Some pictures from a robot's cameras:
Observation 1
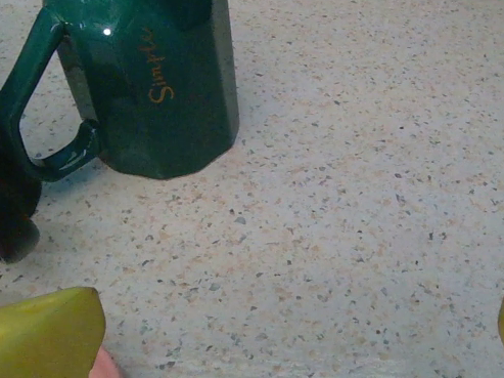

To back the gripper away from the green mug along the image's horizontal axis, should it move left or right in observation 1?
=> Right
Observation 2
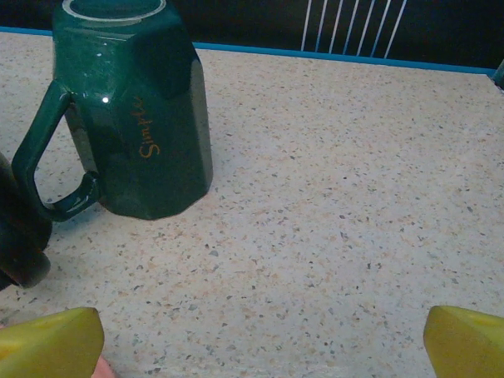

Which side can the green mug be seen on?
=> Left
